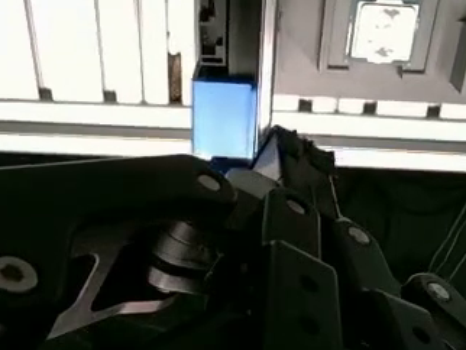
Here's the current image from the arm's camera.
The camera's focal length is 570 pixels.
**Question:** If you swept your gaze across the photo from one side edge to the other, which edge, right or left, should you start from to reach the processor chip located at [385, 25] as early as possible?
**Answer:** right

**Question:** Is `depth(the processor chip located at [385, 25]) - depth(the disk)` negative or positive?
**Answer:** positive

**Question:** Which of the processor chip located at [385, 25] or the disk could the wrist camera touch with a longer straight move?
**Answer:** the processor chip

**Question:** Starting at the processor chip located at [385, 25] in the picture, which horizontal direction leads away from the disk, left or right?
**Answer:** right

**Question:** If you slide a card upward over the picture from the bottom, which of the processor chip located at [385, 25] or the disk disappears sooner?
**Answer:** the disk

